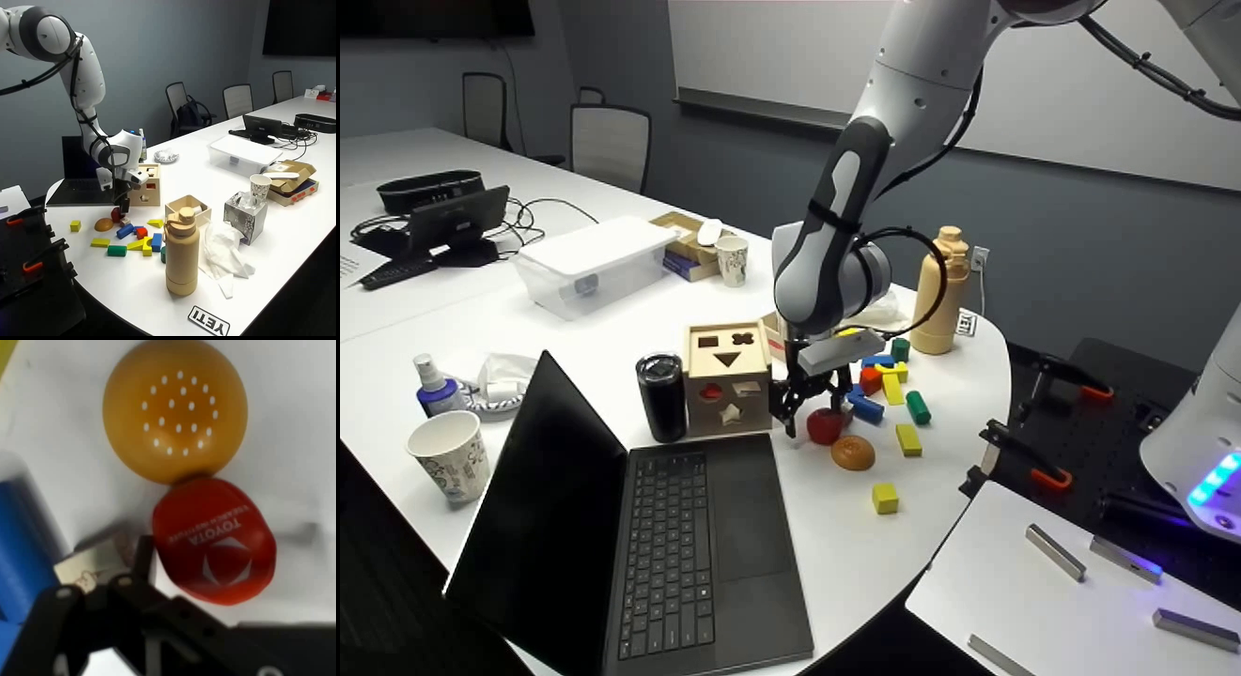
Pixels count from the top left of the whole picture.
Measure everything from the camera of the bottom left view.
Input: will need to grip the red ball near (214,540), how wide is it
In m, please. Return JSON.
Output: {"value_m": 0.048}
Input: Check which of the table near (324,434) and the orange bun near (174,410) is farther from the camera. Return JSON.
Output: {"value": "table"}
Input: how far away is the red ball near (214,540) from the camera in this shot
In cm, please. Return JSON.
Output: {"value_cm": 14.3}
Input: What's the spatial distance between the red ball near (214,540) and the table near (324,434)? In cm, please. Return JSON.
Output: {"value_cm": 8.9}
